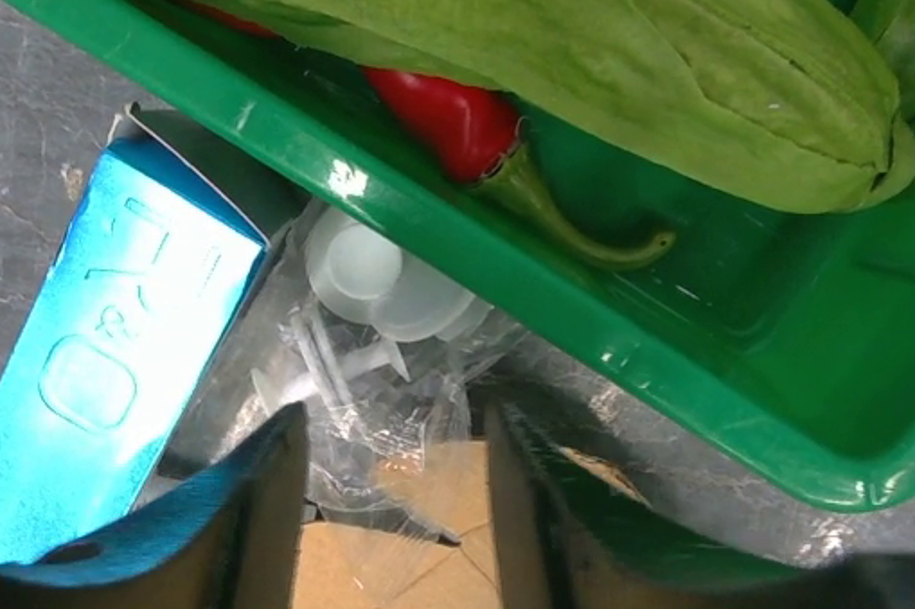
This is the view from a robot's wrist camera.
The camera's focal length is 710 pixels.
Q: With x growing to the right, is centre_x minus the box at (180,221)'s x less than zero?
A: no
Q: What sign is the green tray at (802,340)'s horizontal offset from centre if rightward counts as positive, positive or negative?
A: positive
Q: If the green tray at (802,340) is the target, which direction of camera turn would worsen the aim, right or left?
A: left
